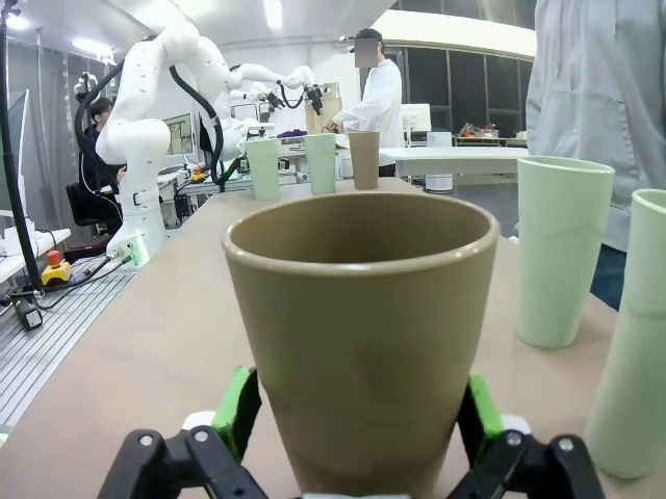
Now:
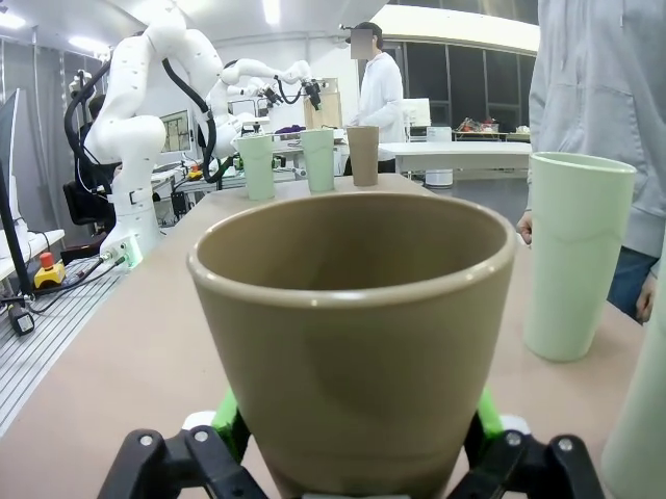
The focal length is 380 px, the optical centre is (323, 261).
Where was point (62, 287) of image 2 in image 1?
[69, 284]
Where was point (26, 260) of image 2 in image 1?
[35, 257]
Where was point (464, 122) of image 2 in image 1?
[465, 127]
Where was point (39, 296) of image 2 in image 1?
[46, 293]
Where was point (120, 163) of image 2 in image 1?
[124, 165]
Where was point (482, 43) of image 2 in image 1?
[482, 48]
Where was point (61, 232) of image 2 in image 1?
[68, 231]
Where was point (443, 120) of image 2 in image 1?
[444, 125]
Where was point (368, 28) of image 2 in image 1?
[372, 37]
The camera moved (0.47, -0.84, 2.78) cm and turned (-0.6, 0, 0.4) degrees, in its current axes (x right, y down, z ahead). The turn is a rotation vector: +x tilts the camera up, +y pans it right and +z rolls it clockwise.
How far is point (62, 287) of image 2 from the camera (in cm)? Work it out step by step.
Same point in image 1: (69, 284)
Lens distortion: too large to triangulate
Depth ≈ 90.3 cm
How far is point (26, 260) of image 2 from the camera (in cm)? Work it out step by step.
Same point in image 1: (35, 257)
Lens distortion: too large to triangulate
Depth ≈ 87.3 cm
